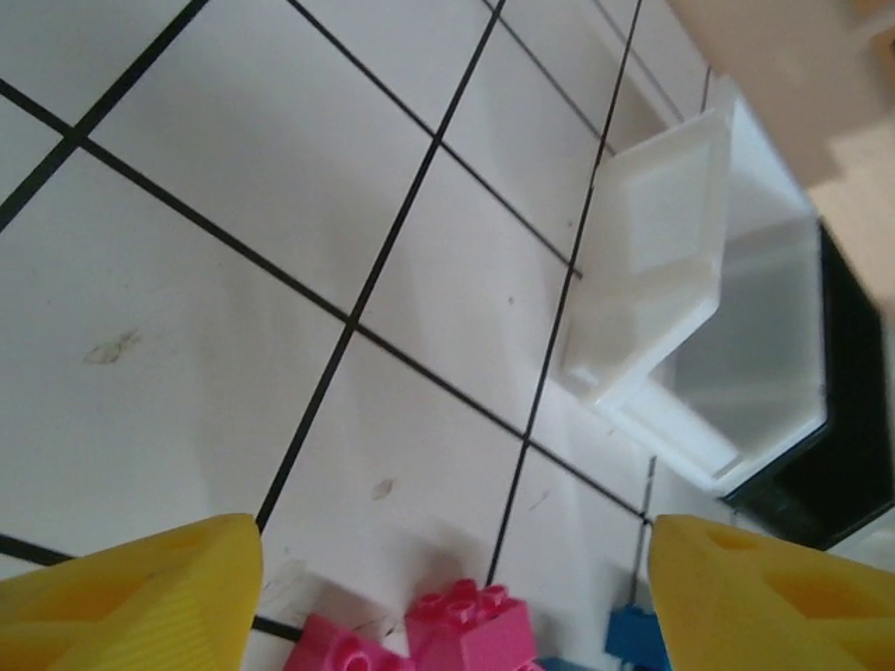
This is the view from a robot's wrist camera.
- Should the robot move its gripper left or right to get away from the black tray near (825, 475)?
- left
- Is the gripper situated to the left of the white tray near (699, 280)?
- yes
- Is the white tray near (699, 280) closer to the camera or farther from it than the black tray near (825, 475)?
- closer
